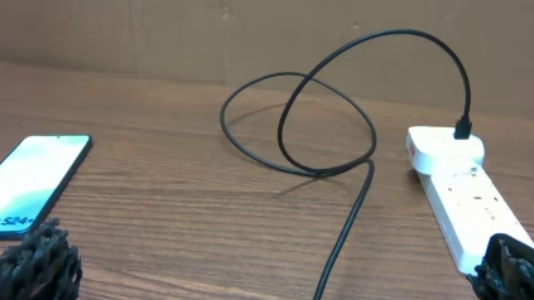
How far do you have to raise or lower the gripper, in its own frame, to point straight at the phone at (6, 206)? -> down by 162 mm
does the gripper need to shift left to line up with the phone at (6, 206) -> yes
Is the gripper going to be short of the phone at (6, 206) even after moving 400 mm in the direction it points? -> no
